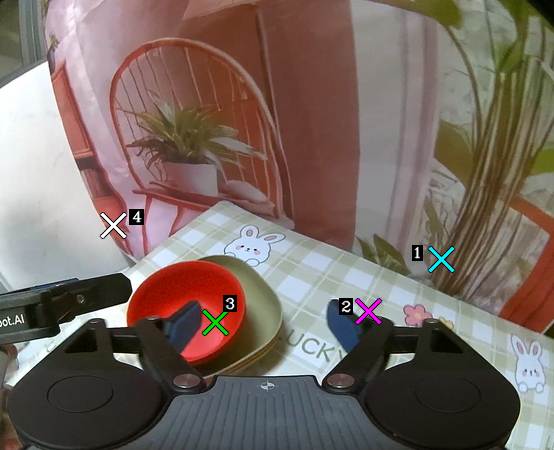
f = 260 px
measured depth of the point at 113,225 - 0.790 meters
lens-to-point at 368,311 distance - 0.302 meters
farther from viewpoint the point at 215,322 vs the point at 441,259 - the point at 441,259
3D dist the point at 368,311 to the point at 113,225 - 0.850 meters
